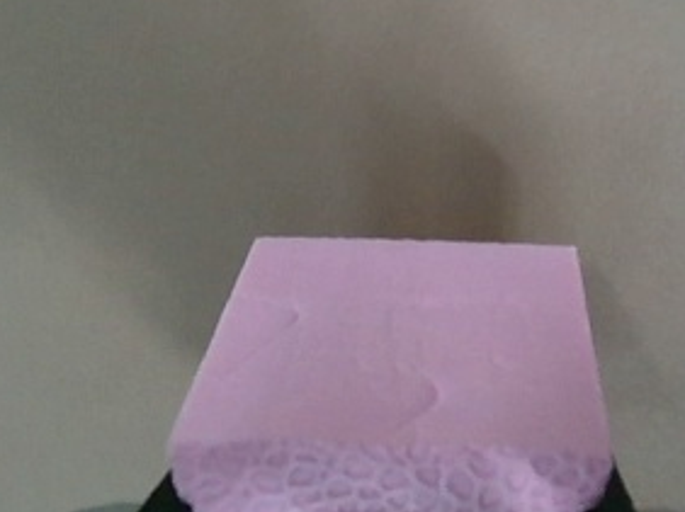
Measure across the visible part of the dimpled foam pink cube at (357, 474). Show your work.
True span ≈ 5.7 cm
Edge pixels: (173, 474), (608, 474)
Apparent span = 608 - 173 = 435 px
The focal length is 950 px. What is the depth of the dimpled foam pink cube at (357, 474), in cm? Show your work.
Depth = focal length * true span / apparent span = 950 * 5.7 / 435 = 12.4 cm
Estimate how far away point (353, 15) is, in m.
0.190
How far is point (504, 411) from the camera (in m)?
0.128
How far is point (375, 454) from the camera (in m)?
0.122
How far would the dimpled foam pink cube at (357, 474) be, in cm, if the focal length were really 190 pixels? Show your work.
Depth = focal length * true span / apparent span = 190 * 5.7 / 435 = 2.5 cm
